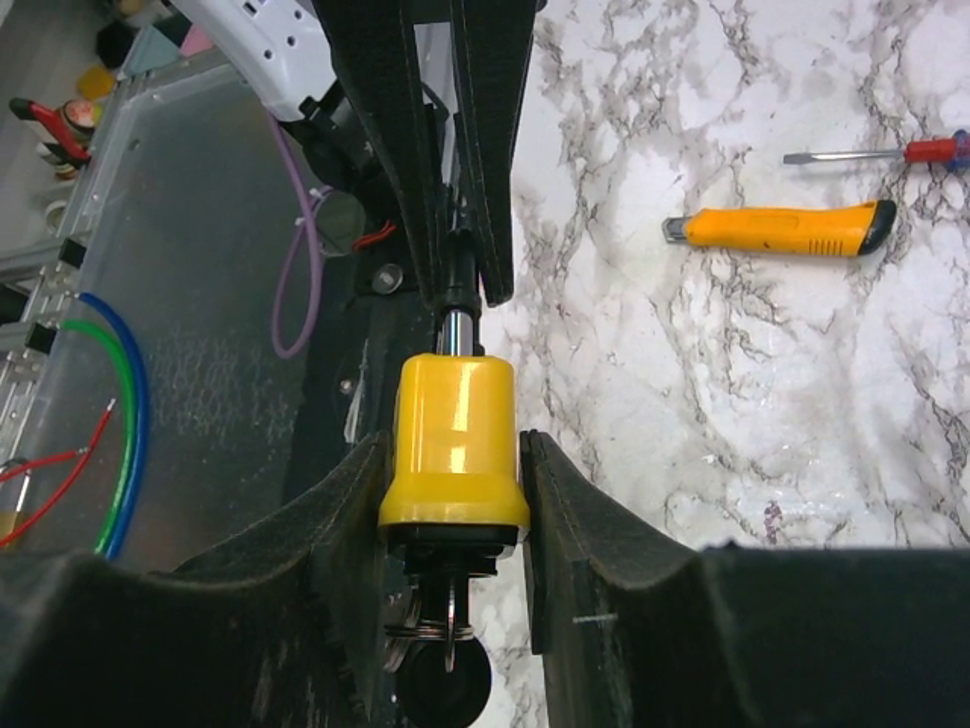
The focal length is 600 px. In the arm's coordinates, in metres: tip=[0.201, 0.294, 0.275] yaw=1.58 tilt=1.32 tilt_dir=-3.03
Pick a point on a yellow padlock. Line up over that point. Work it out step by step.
Yellow padlock: pixel (453, 440)
Going straight down, the gripper lands at: (466, 446)
Gap right in the image ≈ 0.014 m, after correcting for the viewing angle (in raw pixels, the point is left of the landing spot)
Gap up in the image ≈ -0.011 m
Image right, in the arm's axes = (cos(yaw), sin(yaw)) = (cos(1.58), sin(1.58)) = (-0.009, 1.000)
Image up, in the arm's axes = (-sin(yaw), cos(yaw)) = (-1.000, -0.009)
Move = gap right × image right + gap up × image up = 0.014 × (-0.009, 1.000) + (-0.011) × (-1.000, -0.009) = (0.011, 0.014) m
Goal = tip + move = (0.201, 0.294) + (0.011, 0.014) = (0.212, 0.308) m
Length of the move = √(0.011² + 0.014²) = 0.018 m
Lined up before moving (within 0.02 m)? 0.018 < 0.02, so yes
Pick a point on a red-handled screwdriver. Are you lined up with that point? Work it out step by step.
Red-handled screwdriver: pixel (878, 153)
Going straight down, the gripper lands at: (466, 446)
Gap right in the image ≈ 0.197 m
Gap up in the image ≈ 0.253 m
Image right, in the arm's axes = (cos(yaw), sin(yaw)) = (cos(1.58), sin(1.58)) = (-0.009, 1.000)
Image up, in the arm's axes = (-sin(yaw), cos(yaw)) = (-1.000, -0.009)
Move = gap right × image right + gap up × image up = 0.197 × (-0.009, 1.000) + 0.253 × (-1.000, -0.009) = (-0.255, 0.195) m
Goal = tip + move = (0.201, 0.294) + (-0.255, 0.195) = (-0.054, 0.489) m
Length of the move = √((-0.255)² + 0.195²) = 0.321 m
Lined up (within 0.02 m)? 0.321 ≥ 0.02, so no
